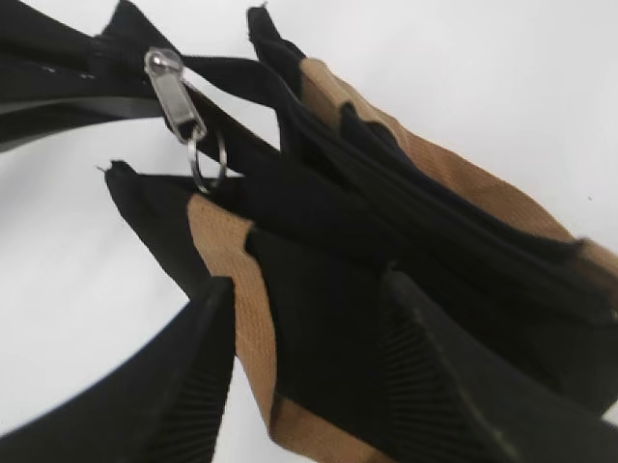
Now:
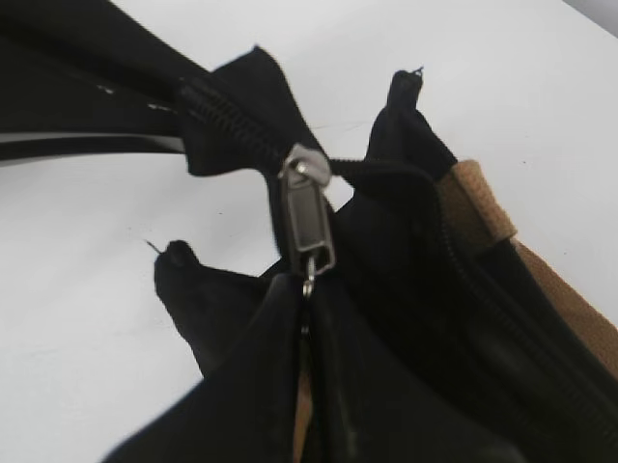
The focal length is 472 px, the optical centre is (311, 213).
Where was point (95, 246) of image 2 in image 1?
[100, 240]
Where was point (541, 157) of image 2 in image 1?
[461, 78]
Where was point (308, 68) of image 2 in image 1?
[247, 54]
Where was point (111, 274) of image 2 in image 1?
[118, 258]
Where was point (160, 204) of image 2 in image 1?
hidden
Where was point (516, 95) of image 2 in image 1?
[429, 32]
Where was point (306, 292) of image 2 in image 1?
[199, 163]
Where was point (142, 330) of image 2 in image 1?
[152, 297]
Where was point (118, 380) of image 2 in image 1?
[141, 340]
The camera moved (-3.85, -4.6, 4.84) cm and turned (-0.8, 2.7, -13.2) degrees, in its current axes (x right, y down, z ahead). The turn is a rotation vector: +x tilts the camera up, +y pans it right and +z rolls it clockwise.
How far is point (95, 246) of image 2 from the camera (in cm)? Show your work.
Match in image 1: (100, 240)
Lens distortion: small
Without the rotation = (100, 240) rotated by (0.8, -2.7, 13.2) degrees = (73, 181)
Disparity in y = 181 - 246 = -65 px
Pixels from centre = 181 - 213 = -32 px
Depth = (focal length * move down - pixels from centre * move ahead) / disparity = (472 * (-4.6) - (-32) * 4.84) / (-65) = (-2171.2 - (-154.88)) / (-65) = -2016.32 / (-65) = 31.0 cm
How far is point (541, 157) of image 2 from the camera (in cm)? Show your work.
Match in image 1: (461, 78)
Lens distortion: small
Without the rotation = (461, 78) rotated by (0.8, -2.7, 13.2) degrees = (465, 108)
Disparity in x = 465 - 541 = -76 px
Pixels from centre = 465 - 311 = 154 px
Depth = (focal length * move right - pixels from centre * move ahead) / disparity = (472 * (-3.85) - 154 * 4.84) / (-76) = (-1817.2 - 745.36) / (-76) = -2562.56 / (-76) = 33.7 cm
